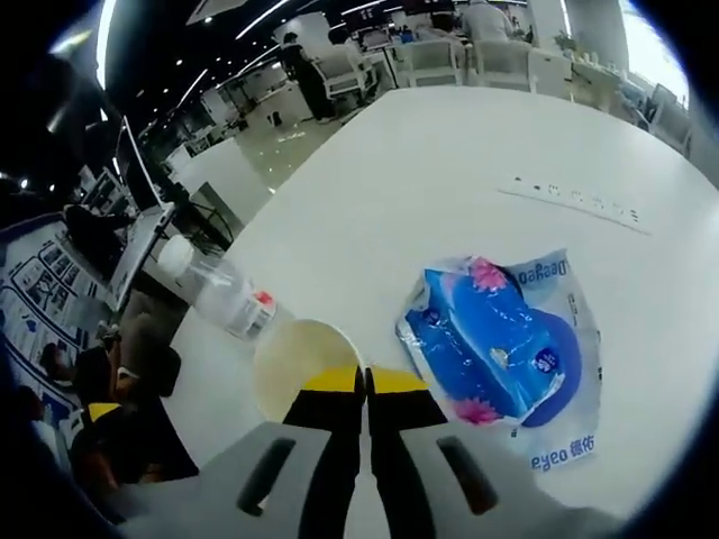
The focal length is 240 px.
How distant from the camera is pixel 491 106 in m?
0.466

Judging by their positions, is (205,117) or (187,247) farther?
(205,117)

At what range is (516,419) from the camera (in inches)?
3.83

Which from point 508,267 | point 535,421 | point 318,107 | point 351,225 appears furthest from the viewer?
point 318,107

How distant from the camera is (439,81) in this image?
1573mm

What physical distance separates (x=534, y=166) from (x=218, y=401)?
1.983 feet

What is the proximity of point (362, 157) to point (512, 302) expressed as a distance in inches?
16.21

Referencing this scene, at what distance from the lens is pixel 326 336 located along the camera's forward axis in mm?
133

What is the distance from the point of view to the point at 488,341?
0.491ft

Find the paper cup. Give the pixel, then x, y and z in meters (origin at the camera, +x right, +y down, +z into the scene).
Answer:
(300, 362), at (-0.040, 0.062, 0.138)

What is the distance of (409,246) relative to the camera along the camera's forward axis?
0.959ft

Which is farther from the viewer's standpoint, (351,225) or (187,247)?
(351,225)

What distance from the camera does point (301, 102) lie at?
10.638 ft

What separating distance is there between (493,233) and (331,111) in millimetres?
3383

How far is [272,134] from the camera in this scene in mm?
3828

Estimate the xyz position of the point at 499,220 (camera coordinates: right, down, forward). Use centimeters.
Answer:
(17.5, -5.7, 26.7)

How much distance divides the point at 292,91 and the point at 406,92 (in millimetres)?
3623

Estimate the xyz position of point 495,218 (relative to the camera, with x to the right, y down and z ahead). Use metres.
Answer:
(0.172, -0.060, 0.271)
